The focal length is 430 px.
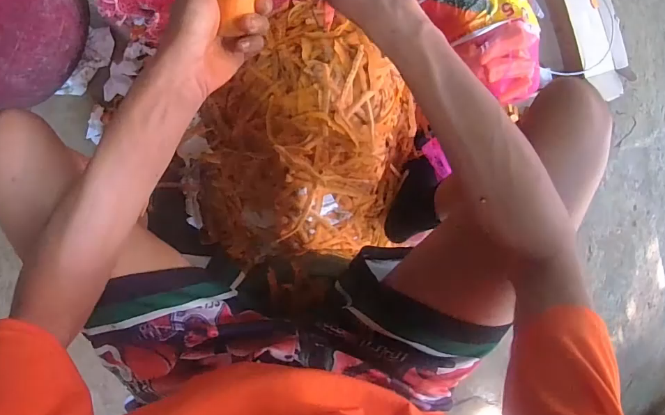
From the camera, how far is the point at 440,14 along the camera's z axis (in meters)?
0.66

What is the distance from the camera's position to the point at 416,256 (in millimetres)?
505

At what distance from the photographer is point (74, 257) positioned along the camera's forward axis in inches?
11.56

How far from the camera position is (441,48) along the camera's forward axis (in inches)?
13.59

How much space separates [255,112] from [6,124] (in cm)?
38.4

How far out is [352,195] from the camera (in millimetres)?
706

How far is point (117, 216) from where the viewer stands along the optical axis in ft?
1.02

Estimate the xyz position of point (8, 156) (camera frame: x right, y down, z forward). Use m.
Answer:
(-0.282, -0.037, 0.300)

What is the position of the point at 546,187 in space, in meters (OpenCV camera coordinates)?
(0.180, -0.008, 0.326)

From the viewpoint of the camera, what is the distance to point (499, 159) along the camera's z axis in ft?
1.09

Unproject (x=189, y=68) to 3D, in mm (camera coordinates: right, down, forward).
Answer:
(-109, -109, 310)

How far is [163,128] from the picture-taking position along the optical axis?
31.7 centimetres

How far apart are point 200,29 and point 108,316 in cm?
28.8

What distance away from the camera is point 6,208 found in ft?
1.01

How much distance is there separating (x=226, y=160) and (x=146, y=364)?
0.39m
